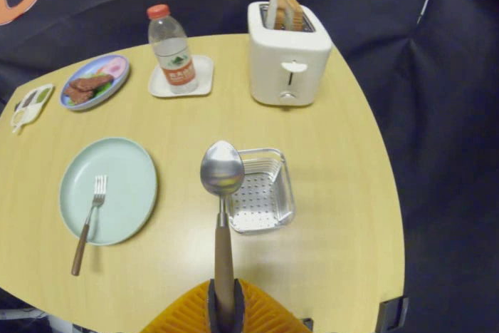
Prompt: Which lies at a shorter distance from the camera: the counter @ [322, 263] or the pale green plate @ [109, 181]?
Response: The counter.

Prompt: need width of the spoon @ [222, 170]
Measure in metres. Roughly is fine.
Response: 0.04 m.

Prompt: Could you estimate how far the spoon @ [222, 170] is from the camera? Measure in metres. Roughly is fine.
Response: 0.18 m.

